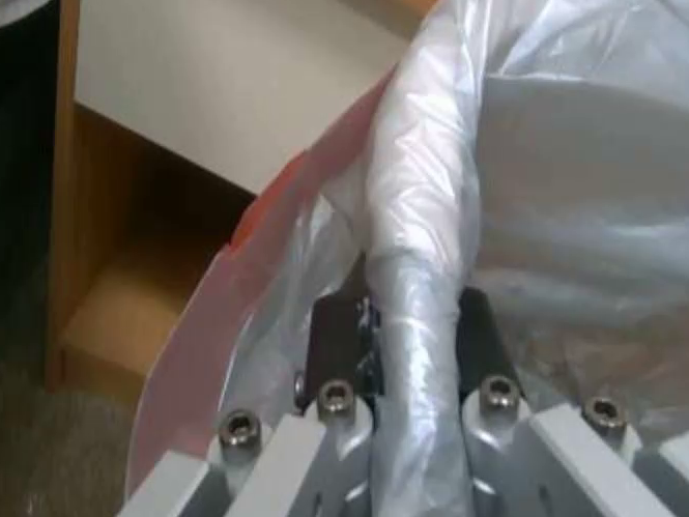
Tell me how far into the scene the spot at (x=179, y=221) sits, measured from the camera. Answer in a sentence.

The spot at (x=179, y=221) sits 66.3 centimetres from the camera.

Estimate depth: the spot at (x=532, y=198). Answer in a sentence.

In camera coordinates, the spot at (x=532, y=198) has a depth of 17.8 centimetres.

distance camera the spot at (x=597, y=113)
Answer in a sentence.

The z-distance from the camera to the spot at (x=597, y=113) is 16.1 centimetres.

